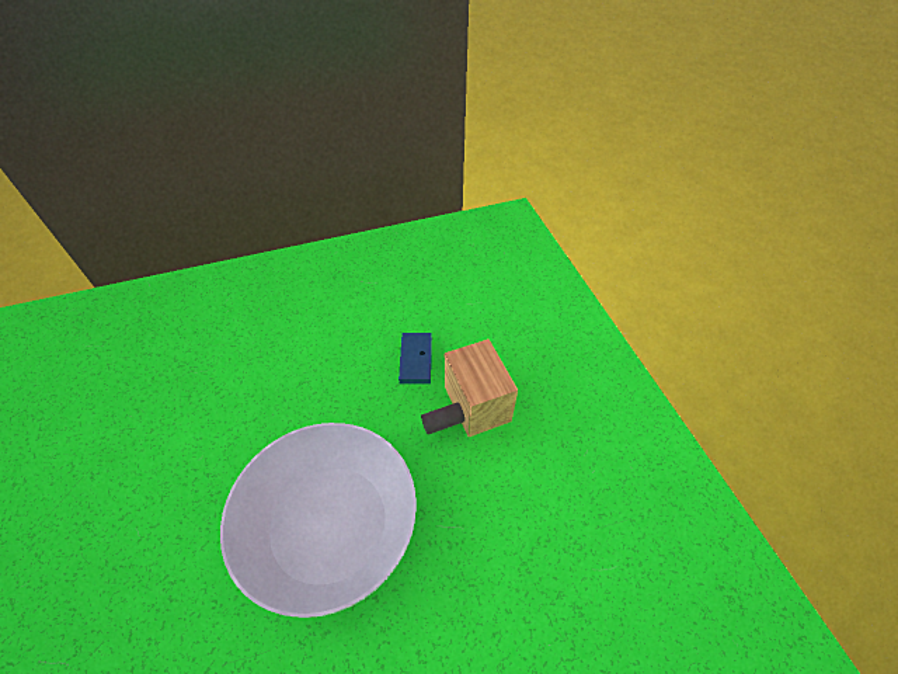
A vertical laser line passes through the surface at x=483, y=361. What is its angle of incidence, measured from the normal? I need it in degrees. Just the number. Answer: 0
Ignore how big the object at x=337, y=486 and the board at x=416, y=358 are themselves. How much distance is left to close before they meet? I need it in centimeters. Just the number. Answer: 8
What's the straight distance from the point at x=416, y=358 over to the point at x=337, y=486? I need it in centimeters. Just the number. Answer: 15
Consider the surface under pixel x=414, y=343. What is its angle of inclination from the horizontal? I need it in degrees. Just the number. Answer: 0
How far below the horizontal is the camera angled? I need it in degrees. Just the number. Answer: 52
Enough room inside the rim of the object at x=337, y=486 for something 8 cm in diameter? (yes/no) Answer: yes
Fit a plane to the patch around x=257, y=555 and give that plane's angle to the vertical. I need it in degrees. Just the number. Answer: 52
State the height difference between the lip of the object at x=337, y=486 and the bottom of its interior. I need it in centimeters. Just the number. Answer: 3
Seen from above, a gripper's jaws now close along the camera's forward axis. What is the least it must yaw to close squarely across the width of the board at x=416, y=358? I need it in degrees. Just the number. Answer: 90
